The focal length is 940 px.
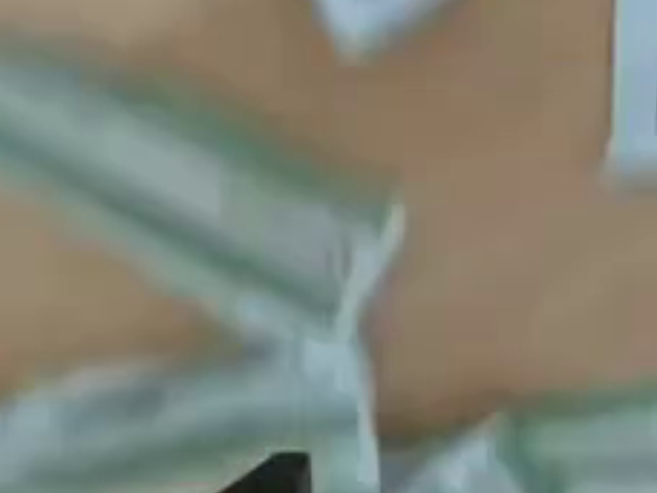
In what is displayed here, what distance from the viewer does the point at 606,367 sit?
194 millimetres

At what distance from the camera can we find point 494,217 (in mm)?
182

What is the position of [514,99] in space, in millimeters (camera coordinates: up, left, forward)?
(27, -35, 174)

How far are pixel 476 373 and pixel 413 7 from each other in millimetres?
75

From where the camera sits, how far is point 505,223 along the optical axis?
0.182 m

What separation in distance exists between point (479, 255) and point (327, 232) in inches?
1.24

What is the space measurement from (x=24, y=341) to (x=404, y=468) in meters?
0.080

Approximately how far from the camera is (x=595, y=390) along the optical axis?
0.196m

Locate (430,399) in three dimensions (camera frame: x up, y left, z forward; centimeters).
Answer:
(-3.2, -2.2, 19.5)

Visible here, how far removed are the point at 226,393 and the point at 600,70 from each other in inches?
3.71

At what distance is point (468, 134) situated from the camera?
17.6 centimetres

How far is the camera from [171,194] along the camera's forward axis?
172 mm

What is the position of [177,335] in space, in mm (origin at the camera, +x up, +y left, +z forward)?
(-18, 29, 184)

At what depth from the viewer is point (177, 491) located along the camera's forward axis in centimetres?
18.9

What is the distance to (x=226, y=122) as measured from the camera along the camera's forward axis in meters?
0.172

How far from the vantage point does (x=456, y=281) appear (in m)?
0.186

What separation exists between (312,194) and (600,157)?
56 mm

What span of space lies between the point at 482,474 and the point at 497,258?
4.6 cm

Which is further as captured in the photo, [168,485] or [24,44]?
[168,485]
